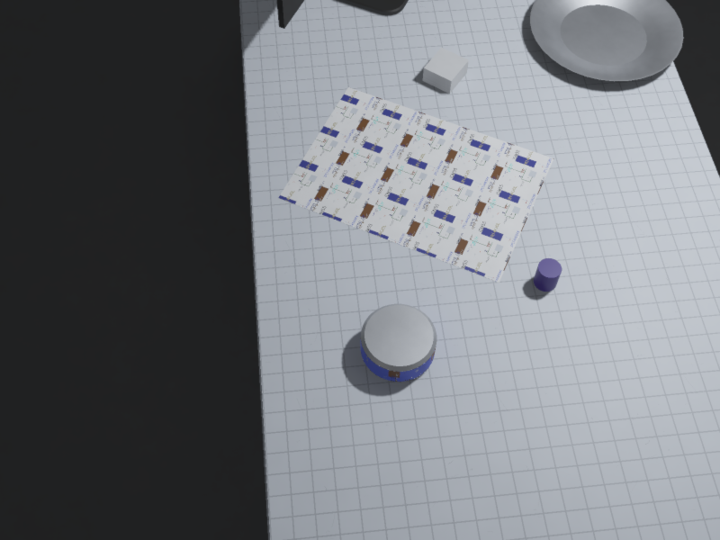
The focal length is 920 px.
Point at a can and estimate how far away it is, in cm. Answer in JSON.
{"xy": [398, 342], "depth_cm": 101.3}
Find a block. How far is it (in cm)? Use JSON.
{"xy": [445, 70], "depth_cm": 124.8}
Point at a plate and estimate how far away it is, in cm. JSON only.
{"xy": [608, 36], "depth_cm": 131.7}
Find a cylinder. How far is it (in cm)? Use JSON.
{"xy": [547, 274], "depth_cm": 106.7}
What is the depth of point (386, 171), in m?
1.185
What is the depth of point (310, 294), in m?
1.085
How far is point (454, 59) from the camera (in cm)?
126.0
